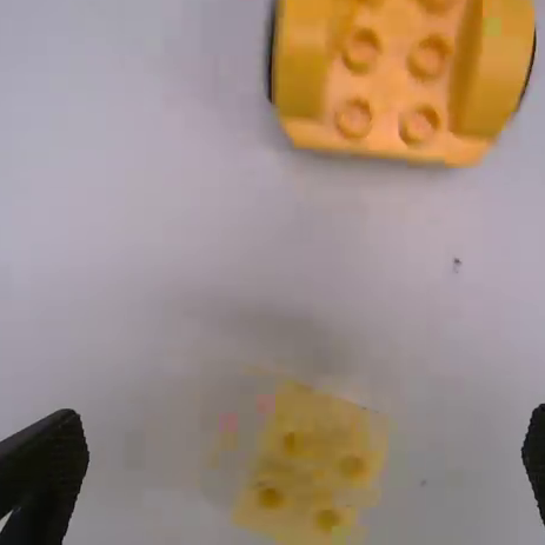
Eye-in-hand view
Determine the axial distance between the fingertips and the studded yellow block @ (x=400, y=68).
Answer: About 4.6 cm along the axis.
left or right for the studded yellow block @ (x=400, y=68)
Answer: From what I can see, right.
